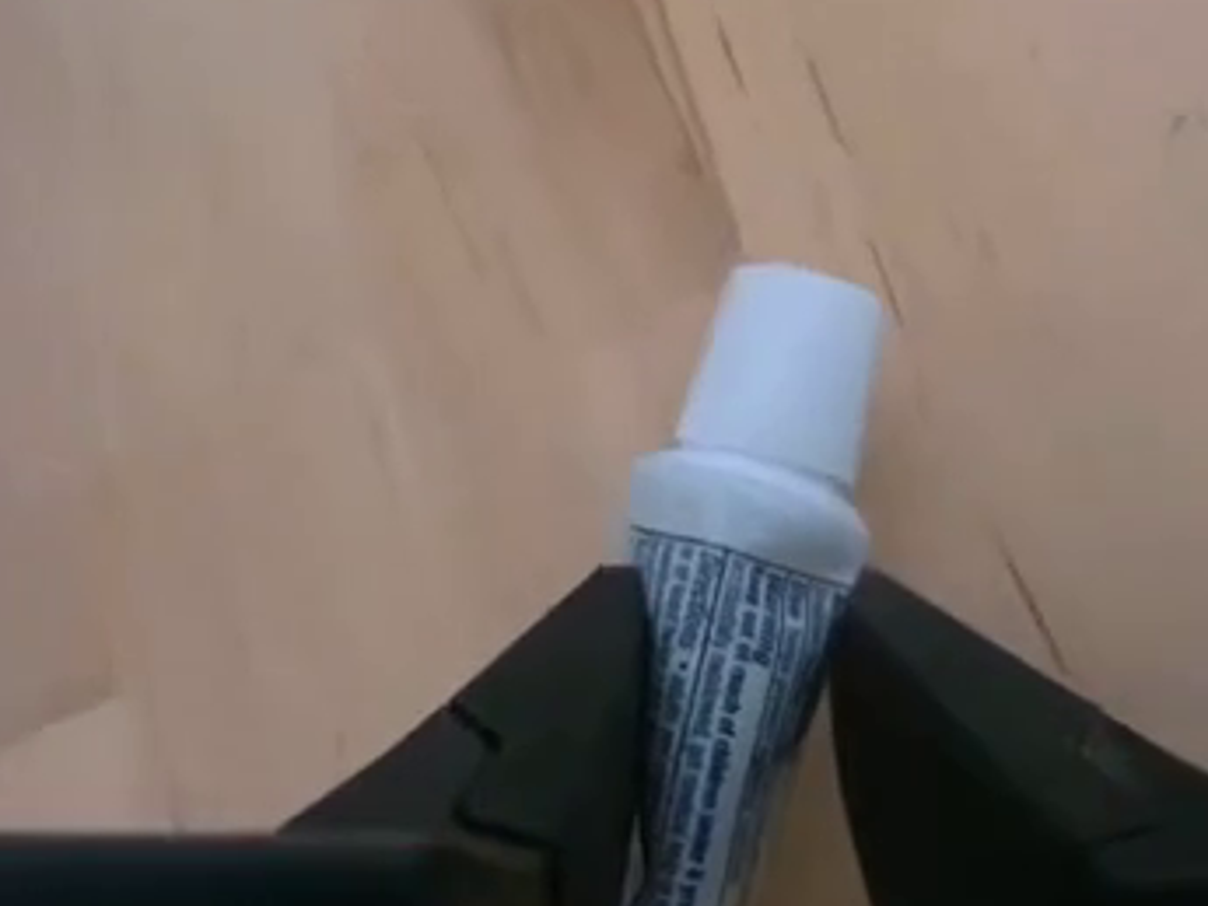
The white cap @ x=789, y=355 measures 0.6 inches across.
